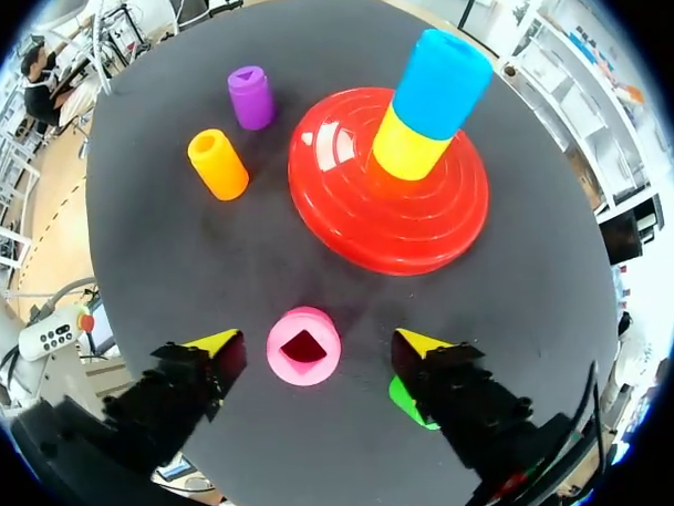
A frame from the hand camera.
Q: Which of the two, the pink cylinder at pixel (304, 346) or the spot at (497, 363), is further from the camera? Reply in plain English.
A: Between the spot at (497, 363) and the pink cylinder at pixel (304, 346), the one that lies farther from the camera is the spot at (497, 363).
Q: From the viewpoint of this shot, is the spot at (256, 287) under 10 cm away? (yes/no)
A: No.
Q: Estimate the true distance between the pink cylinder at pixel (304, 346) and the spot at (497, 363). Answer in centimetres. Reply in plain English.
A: The pink cylinder at pixel (304, 346) and the spot at (497, 363) sit about 17.8 cm from each other.
